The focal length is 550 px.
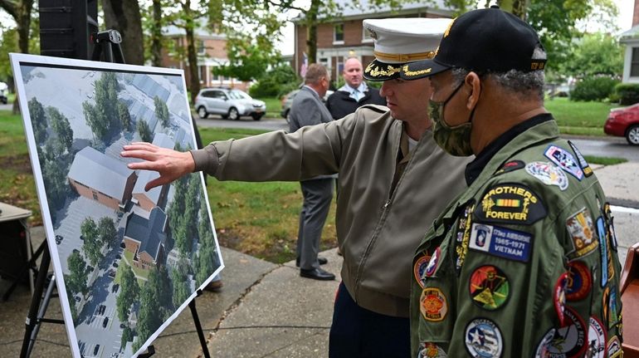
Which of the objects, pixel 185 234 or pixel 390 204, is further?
pixel 185 234

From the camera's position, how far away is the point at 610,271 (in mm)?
1283

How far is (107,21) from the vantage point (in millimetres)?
6508

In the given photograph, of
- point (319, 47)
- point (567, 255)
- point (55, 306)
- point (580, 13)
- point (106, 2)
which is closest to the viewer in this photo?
point (567, 255)

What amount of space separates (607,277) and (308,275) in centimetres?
386

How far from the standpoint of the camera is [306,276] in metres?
4.98

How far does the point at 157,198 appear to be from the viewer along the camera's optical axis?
239 cm

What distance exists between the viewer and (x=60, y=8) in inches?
125

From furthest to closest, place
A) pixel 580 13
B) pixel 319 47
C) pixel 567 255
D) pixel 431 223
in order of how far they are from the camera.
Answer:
pixel 319 47, pixel 580 13, pixel 431 223, pixel 567 255

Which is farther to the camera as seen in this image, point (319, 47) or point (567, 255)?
point (319, 47)

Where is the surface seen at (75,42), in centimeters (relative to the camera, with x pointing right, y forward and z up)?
(-140, 319, 78)

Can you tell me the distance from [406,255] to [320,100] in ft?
11.2

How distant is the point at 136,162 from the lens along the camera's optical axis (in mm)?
2209

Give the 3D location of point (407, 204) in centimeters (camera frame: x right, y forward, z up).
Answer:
(32, 202, -9)

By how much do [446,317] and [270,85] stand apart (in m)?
38.8

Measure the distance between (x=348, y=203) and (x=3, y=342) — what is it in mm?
2907

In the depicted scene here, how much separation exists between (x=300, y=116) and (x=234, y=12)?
14.8 meters

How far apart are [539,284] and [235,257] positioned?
4.72 metres

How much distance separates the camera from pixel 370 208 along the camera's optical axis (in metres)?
2.14

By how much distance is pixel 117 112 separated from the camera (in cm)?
220

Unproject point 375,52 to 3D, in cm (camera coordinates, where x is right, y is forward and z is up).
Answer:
(22, 217, 49)

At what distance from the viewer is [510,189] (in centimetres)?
112

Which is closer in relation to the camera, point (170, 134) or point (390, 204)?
point (390, 204)
